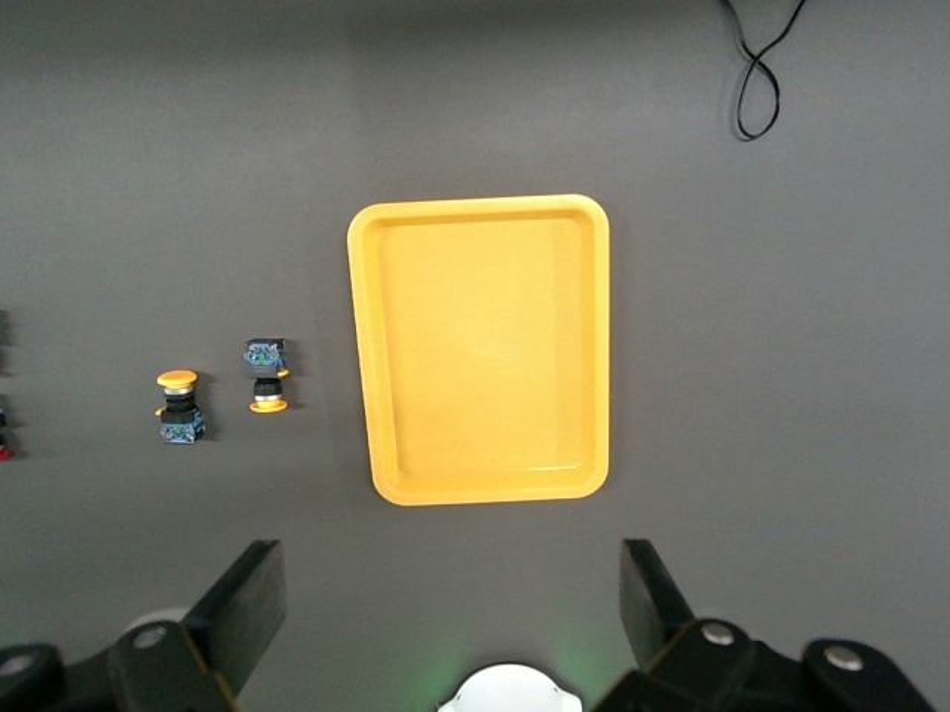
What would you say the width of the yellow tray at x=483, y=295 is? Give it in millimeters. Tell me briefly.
The width across the yellow tray at x=483, y=295 works out to 262 millimeters.

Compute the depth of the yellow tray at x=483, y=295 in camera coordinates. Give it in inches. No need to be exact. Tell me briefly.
From where the picture was taken, the yellow tray at x=483, y=295 is about 24 inches away.

